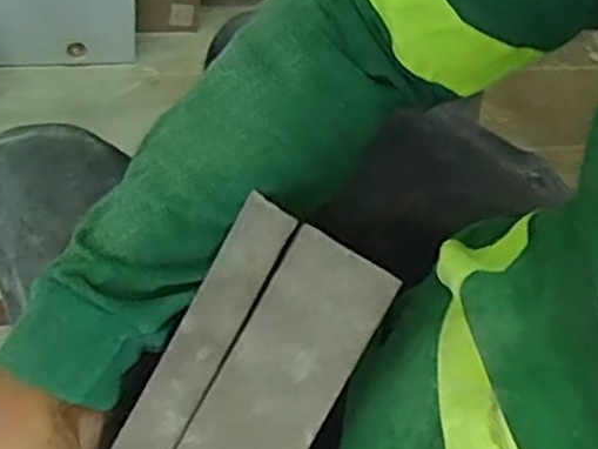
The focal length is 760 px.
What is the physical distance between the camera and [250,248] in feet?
1.249

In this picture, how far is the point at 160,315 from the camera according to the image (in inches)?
14.87

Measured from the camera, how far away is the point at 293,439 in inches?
14.69

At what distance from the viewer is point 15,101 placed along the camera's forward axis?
122.5 centimetres

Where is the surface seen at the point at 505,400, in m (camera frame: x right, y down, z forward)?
(0.073, 0.062, 0.289)

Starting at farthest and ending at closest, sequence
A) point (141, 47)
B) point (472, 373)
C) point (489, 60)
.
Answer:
point (141, 47)
point (489, 60)
point (472, 373)

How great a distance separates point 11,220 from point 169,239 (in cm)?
19.5

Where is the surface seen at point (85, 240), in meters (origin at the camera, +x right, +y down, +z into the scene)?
(-0.107, 0.008, 0.372)

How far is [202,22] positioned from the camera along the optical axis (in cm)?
143.3

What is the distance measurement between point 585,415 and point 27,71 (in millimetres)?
1192

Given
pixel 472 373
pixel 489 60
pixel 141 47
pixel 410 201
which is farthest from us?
pixel 141 47

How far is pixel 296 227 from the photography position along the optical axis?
37.7cm

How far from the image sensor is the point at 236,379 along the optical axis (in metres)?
0.375

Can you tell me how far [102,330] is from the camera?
1.196 feet

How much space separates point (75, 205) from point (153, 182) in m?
0.152

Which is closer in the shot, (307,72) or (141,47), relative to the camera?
(307,72)

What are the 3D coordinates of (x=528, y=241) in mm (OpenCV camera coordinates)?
(105, 7, 369)

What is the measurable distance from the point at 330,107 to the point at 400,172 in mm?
194

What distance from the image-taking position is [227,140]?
0.371 meters

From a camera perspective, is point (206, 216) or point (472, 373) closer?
point (472, 373)

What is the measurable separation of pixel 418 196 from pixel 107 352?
0.932 ft

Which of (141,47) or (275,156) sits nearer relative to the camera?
(275,156)

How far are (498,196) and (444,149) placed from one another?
0.179 feet
